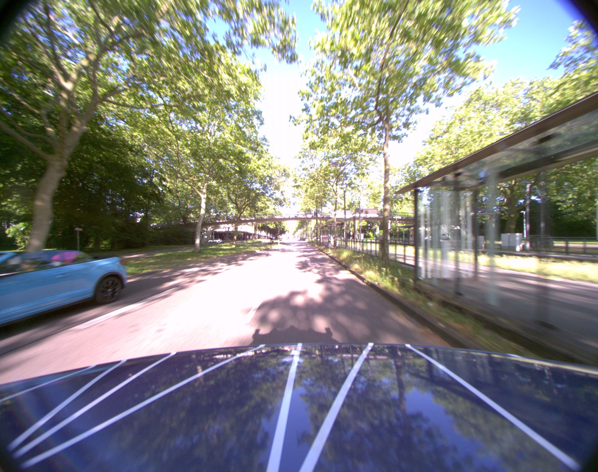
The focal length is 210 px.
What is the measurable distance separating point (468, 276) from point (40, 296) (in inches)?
352

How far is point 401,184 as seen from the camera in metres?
30.1

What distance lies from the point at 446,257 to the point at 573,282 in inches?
213

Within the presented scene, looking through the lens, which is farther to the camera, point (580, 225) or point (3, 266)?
point (580, 225)

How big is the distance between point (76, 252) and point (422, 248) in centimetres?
2458

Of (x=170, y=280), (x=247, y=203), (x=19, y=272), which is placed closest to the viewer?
(x=19, y=272)

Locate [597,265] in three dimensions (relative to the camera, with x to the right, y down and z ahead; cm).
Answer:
(1222, 110, 862)

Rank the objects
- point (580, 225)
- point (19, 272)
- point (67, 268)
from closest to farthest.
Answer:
point (19, 272) → point (67, 268) → point (580, 225)

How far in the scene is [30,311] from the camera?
379 cm

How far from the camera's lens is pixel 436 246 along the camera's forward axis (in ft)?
14.1

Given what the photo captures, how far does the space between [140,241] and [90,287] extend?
2057 centimetres

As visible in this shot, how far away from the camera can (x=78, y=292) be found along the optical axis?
4.62 meters

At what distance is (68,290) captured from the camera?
14.5ft

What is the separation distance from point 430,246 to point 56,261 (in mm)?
8745

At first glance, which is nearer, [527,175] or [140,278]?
[527,175]

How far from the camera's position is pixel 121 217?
21535 mm

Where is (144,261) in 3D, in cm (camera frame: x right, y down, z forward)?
(-1053, 153, 1417)

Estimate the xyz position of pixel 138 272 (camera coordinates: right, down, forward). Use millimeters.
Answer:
(-7718, 1635, 10034)

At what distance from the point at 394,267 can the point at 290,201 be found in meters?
23.1

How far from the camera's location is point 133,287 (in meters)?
7.73

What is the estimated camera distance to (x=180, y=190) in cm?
3607

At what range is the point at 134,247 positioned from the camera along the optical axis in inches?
1035

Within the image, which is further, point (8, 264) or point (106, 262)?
point (106, 262)
